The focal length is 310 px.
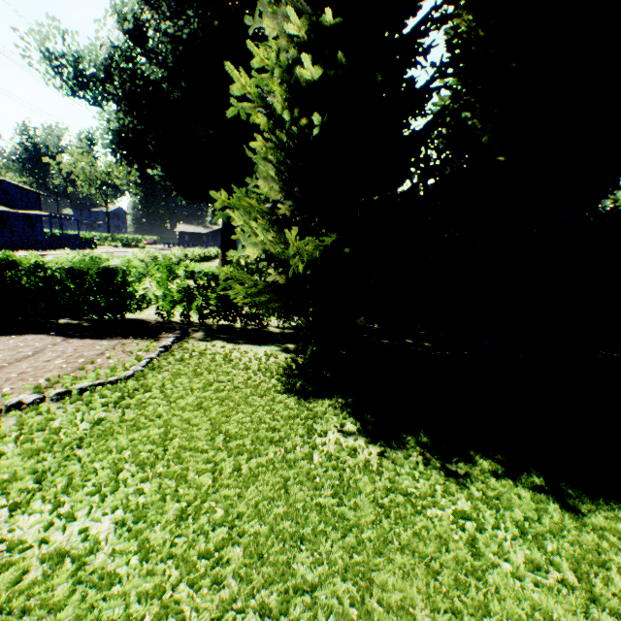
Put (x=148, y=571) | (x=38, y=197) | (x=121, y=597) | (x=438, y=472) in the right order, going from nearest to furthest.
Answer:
(x=121, y=597)
(x=148, y=571)
(x=438, y=472)
(x=38, y=197)

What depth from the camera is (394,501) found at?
10.4 feet

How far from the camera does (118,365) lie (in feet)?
20.1

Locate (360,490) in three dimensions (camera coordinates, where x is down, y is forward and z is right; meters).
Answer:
(1.91, 3.30, 0.53)

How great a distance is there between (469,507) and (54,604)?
3.51 metres

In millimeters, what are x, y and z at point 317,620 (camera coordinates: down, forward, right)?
(2151, 2154, 50)

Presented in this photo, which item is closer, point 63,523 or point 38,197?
point 63,523

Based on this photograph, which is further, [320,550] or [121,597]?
[320,550]

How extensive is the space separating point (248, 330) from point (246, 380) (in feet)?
12.0

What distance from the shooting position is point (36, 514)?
9.24 feet

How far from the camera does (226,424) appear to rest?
4.31m

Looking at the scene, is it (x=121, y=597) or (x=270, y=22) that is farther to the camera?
(x=270, y=22)

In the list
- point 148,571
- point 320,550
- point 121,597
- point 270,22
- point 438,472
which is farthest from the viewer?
point 270,22

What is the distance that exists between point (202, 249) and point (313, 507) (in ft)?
122

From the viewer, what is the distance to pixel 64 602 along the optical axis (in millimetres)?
2123

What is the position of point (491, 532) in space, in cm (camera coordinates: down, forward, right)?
(206, 288, 168)

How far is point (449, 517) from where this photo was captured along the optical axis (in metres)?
3.06

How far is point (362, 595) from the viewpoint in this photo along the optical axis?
2309mm

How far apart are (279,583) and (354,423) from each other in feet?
8.09

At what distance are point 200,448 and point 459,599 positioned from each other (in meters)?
2.89

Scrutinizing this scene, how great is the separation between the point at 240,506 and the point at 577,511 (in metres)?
3.43

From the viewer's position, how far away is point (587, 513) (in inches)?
124

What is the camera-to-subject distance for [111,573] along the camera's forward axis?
2314 mm
